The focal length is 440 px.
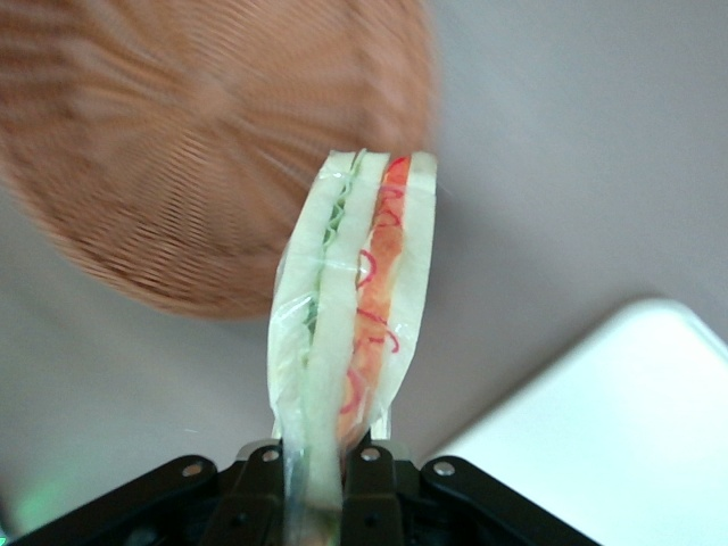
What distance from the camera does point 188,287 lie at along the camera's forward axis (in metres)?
0.32

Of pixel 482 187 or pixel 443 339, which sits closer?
pixel 482 187

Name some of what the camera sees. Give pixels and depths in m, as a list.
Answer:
- sandwich [355,308]: 0.136 m

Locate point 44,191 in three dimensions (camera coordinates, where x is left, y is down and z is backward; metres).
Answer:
(0.225, -0.061, -0.305)

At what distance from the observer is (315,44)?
282 millimetres

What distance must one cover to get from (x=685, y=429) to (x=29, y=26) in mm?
550

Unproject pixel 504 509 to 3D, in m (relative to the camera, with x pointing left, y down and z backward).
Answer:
(-0.030, 0.050, -0.094)

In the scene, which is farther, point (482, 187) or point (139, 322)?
point (139, 322)

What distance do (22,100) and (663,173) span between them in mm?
429

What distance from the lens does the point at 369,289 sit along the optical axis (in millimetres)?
140

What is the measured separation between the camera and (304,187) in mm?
313

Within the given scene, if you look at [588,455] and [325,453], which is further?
[588,455]

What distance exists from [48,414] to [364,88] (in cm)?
44.0

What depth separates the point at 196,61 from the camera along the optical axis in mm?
297

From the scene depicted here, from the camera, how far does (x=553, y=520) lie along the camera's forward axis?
92mm

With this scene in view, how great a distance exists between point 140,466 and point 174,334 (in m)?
0.17

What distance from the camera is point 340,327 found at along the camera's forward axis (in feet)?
0.44

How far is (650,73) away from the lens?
266mm
